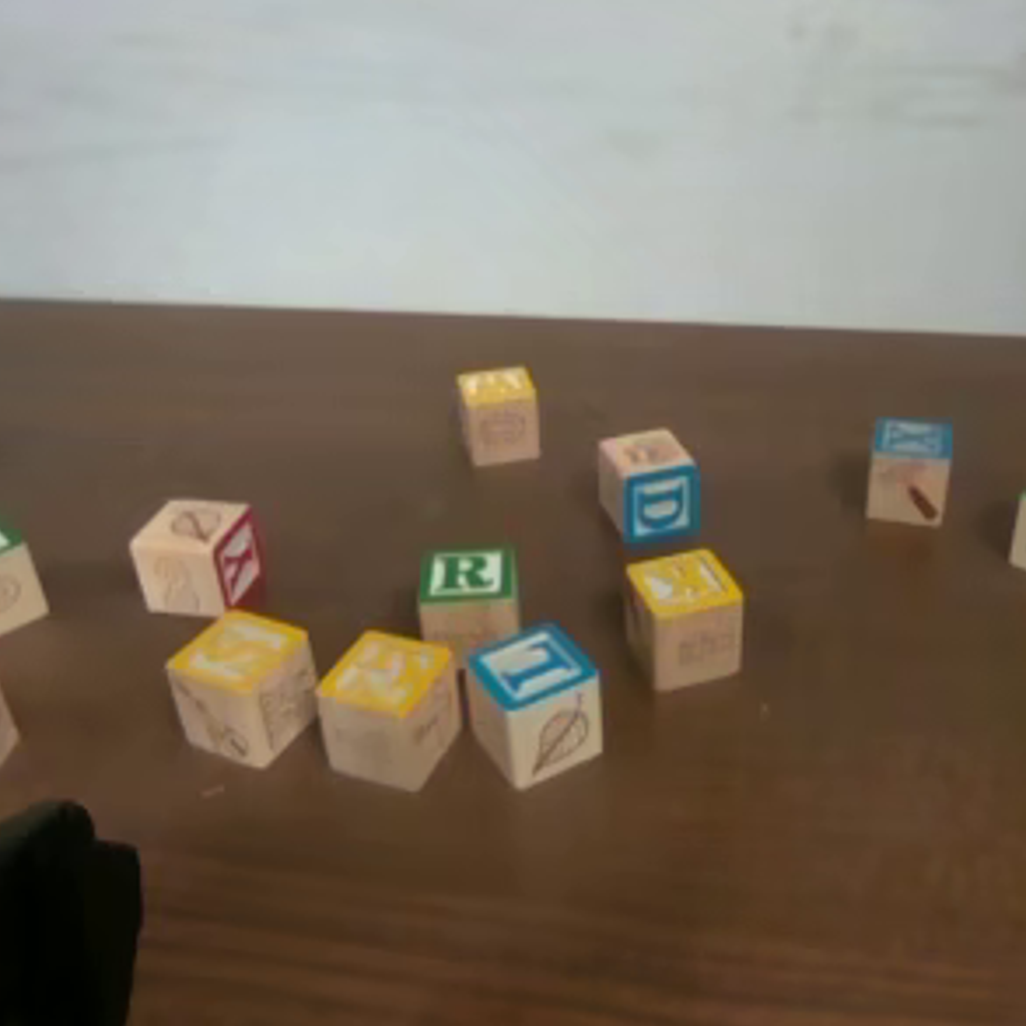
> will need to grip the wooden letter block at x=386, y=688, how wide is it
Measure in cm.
4.4
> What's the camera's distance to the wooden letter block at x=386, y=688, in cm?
32.8
